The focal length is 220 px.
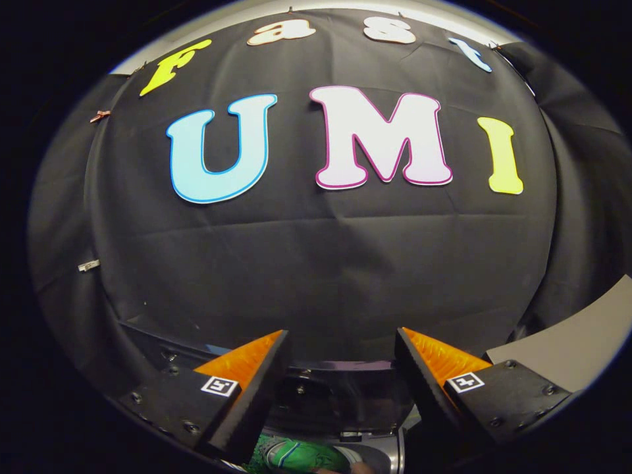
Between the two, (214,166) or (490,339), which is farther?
(490,339)

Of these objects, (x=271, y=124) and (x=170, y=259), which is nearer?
(x=271, y=124)

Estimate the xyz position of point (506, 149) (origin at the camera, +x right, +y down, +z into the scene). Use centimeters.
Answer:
(57.7, -33.1, 41.6)

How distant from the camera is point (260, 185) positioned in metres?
0.477

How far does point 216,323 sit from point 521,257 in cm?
102.1

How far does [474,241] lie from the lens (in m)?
0.476

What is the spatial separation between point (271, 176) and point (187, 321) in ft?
1.899

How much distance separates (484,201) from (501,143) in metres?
0.251

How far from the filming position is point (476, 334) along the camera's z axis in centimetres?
52.6

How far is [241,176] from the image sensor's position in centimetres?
47.4

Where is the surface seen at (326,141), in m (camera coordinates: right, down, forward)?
(0.019, -0.251, 0.452)

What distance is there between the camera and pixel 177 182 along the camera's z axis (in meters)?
0.480

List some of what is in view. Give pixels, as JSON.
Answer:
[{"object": "washing machine", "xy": [338, 395]}]

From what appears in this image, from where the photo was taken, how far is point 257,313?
1.777 feet

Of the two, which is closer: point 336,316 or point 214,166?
point 214,166

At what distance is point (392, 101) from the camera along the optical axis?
0.423m

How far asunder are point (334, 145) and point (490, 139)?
18.96 inches

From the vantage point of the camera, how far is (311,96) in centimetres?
42.9
